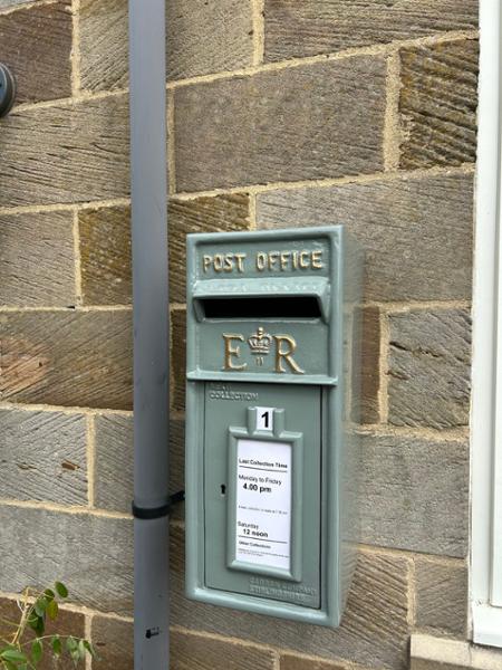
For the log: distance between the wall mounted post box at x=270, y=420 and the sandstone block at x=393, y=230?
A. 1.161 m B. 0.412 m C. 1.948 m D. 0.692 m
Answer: B
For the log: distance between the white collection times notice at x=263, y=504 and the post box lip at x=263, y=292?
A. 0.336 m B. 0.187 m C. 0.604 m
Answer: A
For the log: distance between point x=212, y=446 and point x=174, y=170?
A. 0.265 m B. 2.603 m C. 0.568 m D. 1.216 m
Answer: C
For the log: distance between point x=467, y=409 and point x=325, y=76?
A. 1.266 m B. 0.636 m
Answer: B
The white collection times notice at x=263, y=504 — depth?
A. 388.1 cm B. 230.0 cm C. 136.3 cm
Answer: C
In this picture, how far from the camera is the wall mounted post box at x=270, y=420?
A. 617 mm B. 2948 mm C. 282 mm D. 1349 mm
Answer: D
